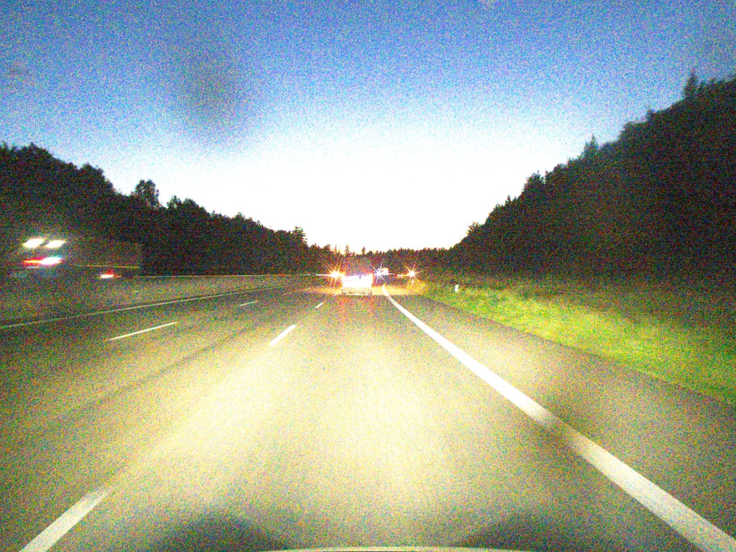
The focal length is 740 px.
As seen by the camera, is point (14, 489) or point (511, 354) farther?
point (511, 354)

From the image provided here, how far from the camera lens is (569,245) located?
40725mm

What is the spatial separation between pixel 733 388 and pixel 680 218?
22.2m

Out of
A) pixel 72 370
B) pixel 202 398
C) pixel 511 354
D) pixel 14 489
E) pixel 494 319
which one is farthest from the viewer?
pixel 494 319

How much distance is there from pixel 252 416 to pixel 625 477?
383cm

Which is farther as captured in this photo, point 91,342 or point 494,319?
point 494,319

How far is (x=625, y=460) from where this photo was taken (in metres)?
6.29

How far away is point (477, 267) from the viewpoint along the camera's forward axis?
6591 centimetres

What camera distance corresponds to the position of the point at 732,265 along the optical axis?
21220 mm

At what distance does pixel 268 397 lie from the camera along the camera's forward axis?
9.21 m

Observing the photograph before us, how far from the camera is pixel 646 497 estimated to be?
5213mm

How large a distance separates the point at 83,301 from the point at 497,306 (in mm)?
15760

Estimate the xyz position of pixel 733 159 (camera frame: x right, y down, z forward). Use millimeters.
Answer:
(16194, -4921, 32874)

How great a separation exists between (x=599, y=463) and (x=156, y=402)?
511 centimetres

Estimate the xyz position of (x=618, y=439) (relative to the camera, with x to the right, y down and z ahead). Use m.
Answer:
(2.39, 1.49, 7.09)

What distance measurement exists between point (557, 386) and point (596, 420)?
8.18ft

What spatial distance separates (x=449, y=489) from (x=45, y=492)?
9.30ft

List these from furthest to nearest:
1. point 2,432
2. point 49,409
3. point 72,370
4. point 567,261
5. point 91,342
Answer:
point 567,261, point 91,342, point 72,370, point 49,409, point 2,432

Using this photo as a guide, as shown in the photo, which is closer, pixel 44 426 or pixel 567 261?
pixel 44 426

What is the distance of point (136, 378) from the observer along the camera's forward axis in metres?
10.5

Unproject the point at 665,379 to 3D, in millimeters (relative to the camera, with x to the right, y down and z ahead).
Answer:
(4606, 1526, 11523)

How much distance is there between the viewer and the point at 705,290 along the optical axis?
797 inches

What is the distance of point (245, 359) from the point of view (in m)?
13.3
